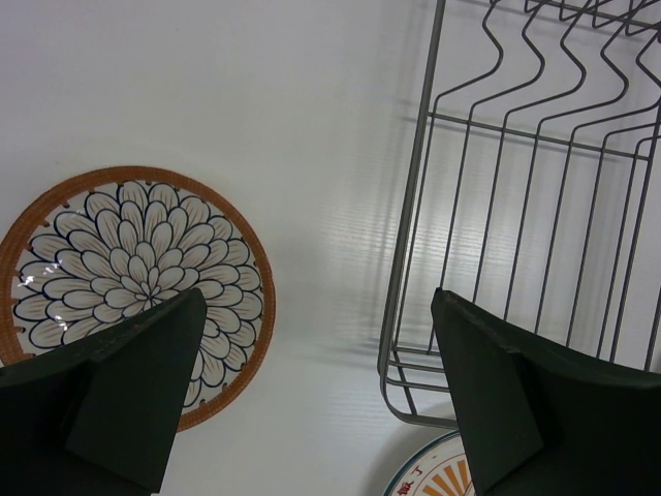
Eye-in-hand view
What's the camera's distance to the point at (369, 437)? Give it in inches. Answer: Roughly 13.9 inches
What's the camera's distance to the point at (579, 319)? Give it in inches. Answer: Roughly 14.6 inches
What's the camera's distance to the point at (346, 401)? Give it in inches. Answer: Roughly 13.8 inches
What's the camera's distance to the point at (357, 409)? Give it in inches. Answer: Roughly 13.8 inches
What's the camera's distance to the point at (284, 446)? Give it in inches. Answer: Roughly 13.6 inches
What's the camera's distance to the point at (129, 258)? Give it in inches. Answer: Roughly 12.6 inches
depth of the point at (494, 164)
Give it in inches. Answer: Roughly 13.9 inches
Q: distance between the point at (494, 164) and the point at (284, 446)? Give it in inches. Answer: Roughly 12.0 inches
